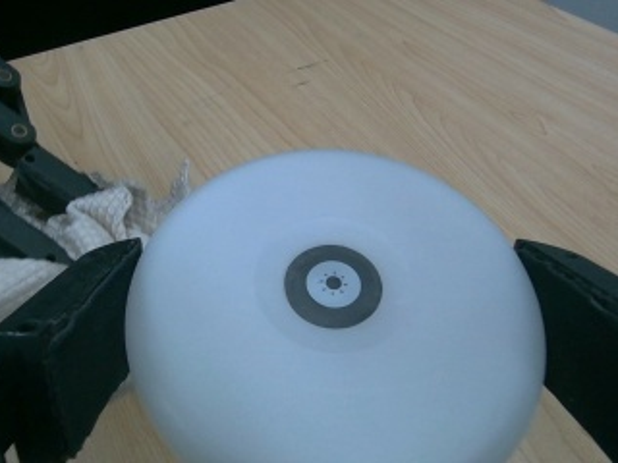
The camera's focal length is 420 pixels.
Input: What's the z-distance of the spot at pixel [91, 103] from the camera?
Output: 12.5 inches.
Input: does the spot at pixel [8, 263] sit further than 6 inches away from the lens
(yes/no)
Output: No.
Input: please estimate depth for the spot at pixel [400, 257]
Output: 3.0 inches.
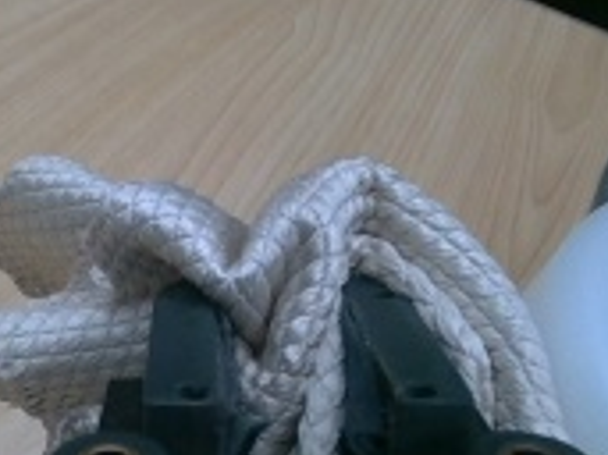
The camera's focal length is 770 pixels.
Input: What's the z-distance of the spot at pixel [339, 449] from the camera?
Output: 3.2 inches.
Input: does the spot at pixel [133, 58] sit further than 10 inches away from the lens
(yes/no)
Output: Yes.
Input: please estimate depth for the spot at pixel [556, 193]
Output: 13.1 inches.
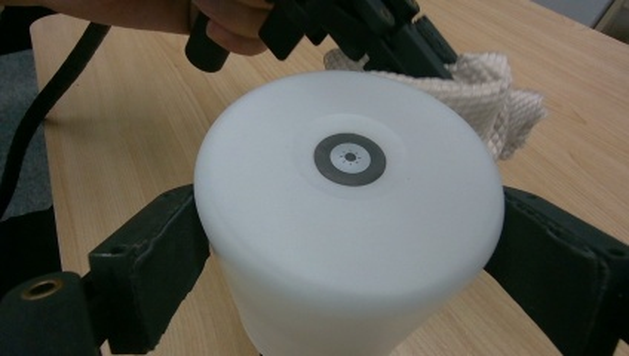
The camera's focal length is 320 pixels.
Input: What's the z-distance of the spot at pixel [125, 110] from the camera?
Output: 10.8 inches.
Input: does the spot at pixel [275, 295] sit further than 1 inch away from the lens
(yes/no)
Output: Yes.
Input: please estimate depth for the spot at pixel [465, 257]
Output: 2.5 inches.
